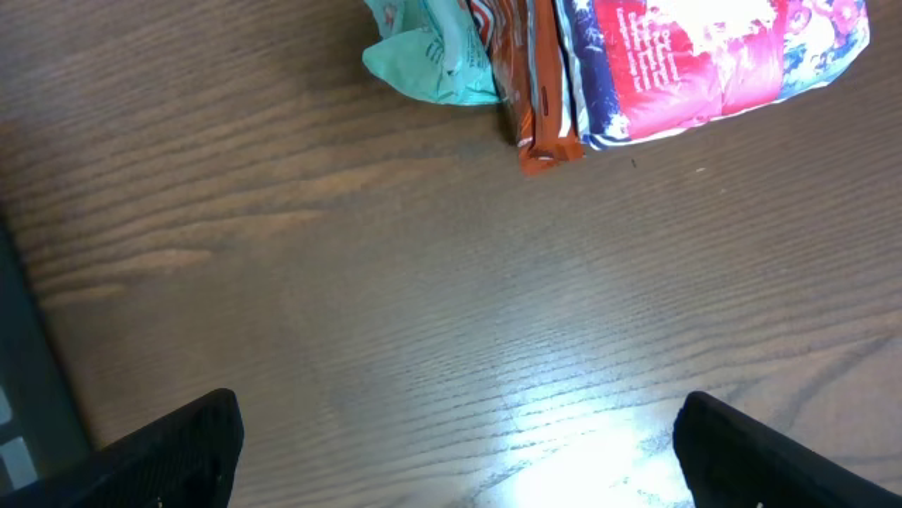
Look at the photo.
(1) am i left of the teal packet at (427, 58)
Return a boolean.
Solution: false
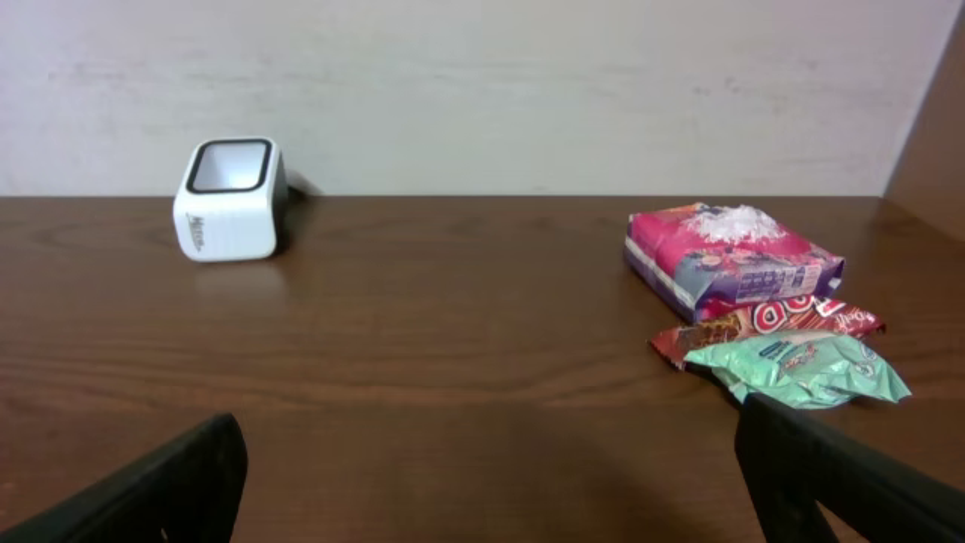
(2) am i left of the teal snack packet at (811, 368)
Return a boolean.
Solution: true
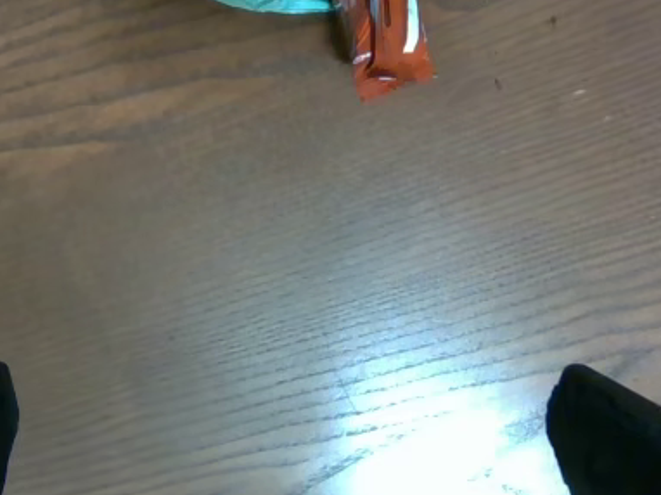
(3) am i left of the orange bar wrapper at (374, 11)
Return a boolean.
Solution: true
